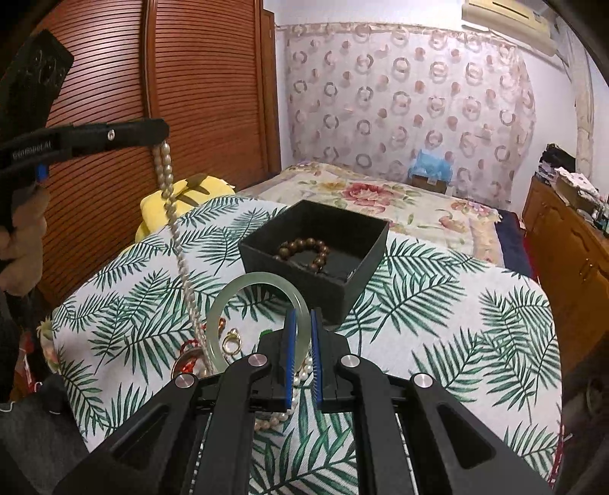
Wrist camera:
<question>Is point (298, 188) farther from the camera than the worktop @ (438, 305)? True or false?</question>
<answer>true</answer>
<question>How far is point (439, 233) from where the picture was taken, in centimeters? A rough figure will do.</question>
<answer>87</answer>
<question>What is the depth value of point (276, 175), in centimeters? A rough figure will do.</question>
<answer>145</answer>
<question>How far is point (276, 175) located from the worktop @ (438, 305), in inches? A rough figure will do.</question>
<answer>55</answer>
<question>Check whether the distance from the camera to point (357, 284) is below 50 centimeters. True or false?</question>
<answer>true</answer>
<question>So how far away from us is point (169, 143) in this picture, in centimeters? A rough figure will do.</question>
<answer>78</answer>
